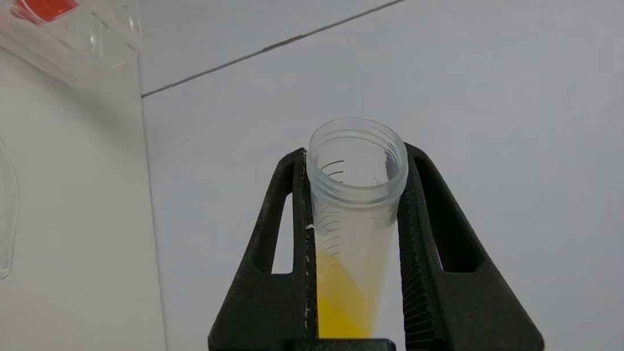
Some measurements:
1. what depth is the spot at pixel [457, 332] at
Measure in inches.
2.7
2. Tell me the distance from the camera to the open test tube. Measure in inches.
4.3
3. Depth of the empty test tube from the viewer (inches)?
No empty test tube in this image.
